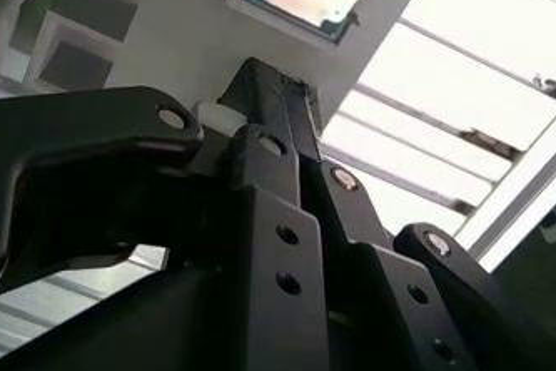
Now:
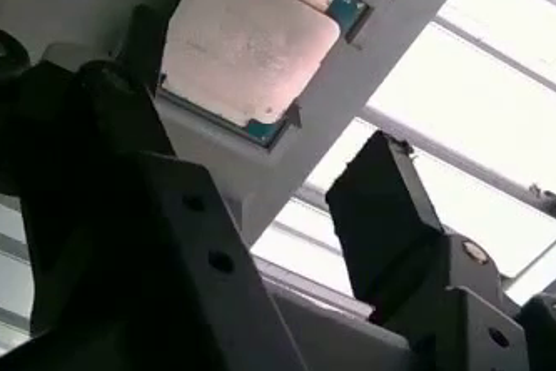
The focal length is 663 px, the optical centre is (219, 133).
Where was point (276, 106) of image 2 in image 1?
[342, 9]
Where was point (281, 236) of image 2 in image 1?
[345, 122]
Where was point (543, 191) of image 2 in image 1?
[543, 80]
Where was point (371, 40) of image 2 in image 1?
out of view
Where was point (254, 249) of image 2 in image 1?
[325, 134]
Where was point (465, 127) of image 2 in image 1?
[478, 27]
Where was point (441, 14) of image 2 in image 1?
out of view
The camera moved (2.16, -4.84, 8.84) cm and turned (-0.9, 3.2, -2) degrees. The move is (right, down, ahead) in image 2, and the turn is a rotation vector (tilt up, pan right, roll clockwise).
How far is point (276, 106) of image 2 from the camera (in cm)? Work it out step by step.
Match in image 1: (342, 9)
Lens distortion: small
With the camera's turn undone = (342, 9) rotated by (0.9, -3.2, 2) degrees = (309, 3)
Disparity in y = 3 - 106 = -103 px
Pixels from centre = 3 - 133 = -130 px
Depth = (focal length * move down - pixels from centre * move ahead) / disparity = (663 * (-4.84) - (-130) * 8.84) / (-103) = (-3208.92 - (-1149.2)) / (-103) = -2059.72 / (-103) = 20.0 cm
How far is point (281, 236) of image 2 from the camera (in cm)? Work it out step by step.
Match in image 1: (345, 122)
Lens distortion: small
With the camera's turn undone = (345, 122) rotated by (0.9, -3.2, 2) degrees = (308, 115)
Disparity in y = 115 - 236 = -121 px
Pixels from centre = 115 - 133 = -18 px
Depth = (focal length * move down - pixels from centre * move ahead) / disparity = (663 * (-4.84) - (-18) * 8.84) / (-121) = (-3208.92 - (-159.12)) / (-121) = -3049.8 / (-121) = 25.2 cm
